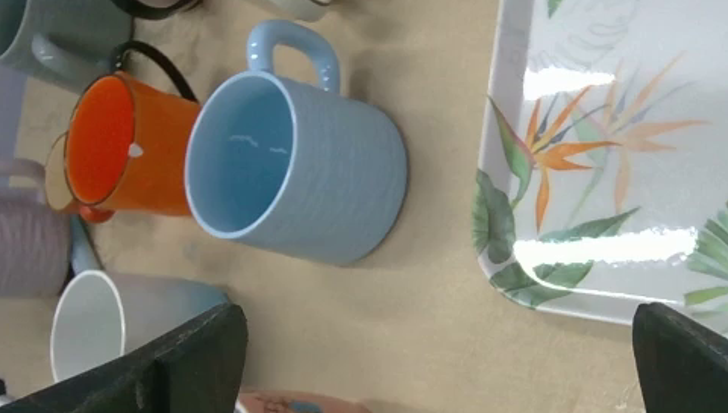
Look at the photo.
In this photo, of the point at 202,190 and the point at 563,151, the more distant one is the point at 202,190.
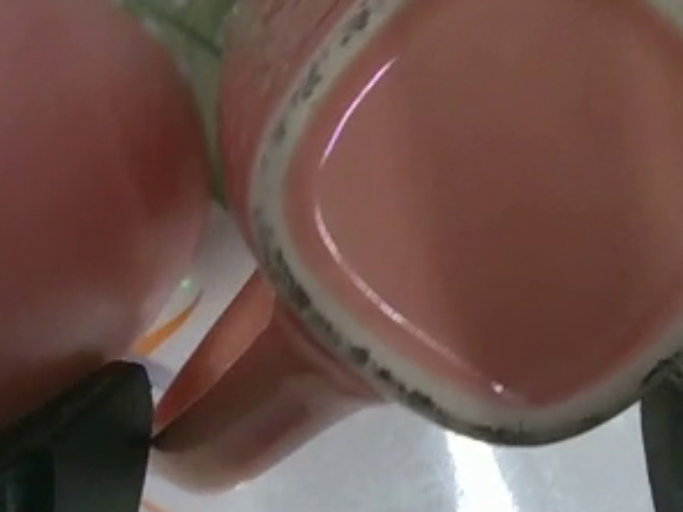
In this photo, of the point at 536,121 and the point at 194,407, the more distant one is the point at 194,407.
